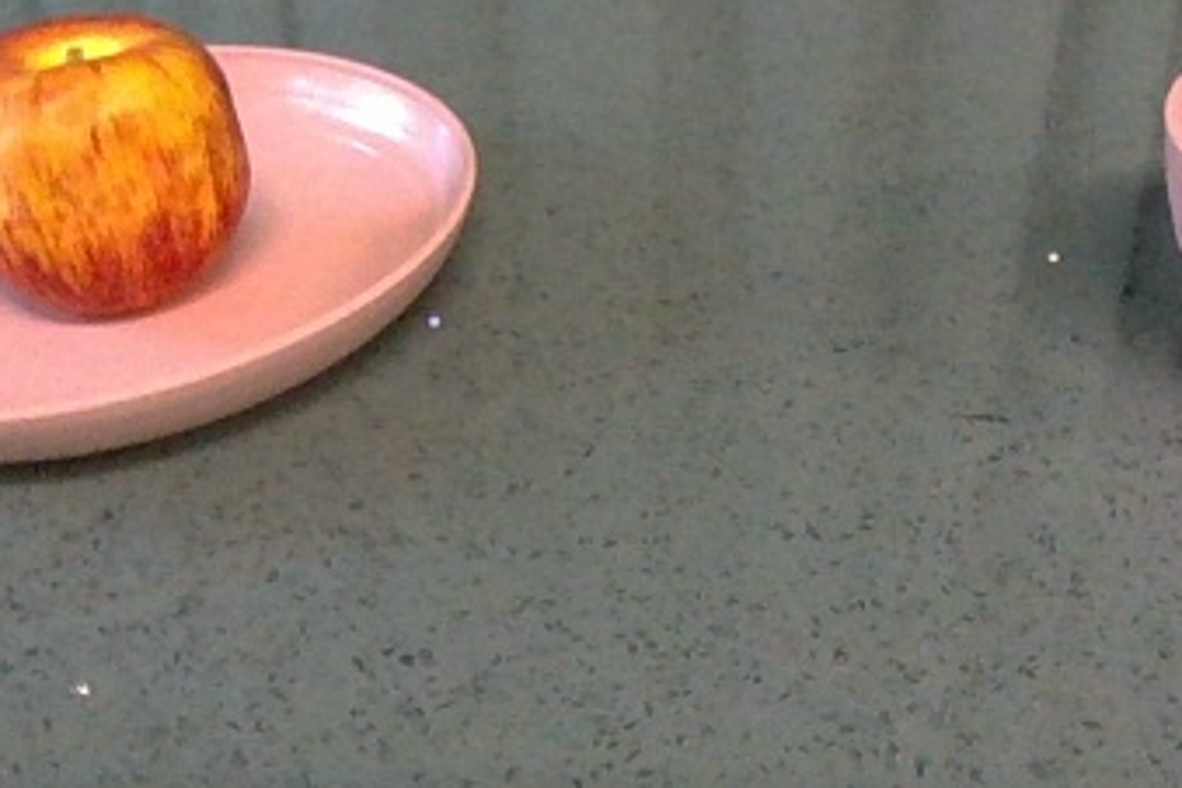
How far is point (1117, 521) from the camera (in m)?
0.29
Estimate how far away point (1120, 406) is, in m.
0.32
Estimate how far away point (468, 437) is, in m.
0.31
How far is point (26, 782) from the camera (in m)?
0.23
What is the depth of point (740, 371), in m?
0.33
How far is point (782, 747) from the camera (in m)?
0.24
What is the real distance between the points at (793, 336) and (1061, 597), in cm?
10.5
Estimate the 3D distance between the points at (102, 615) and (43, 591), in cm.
1.5
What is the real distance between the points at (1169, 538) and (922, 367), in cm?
7.6
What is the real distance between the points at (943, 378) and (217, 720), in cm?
18.1
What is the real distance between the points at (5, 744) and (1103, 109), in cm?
38.4
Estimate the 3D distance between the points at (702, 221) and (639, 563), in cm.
14.7
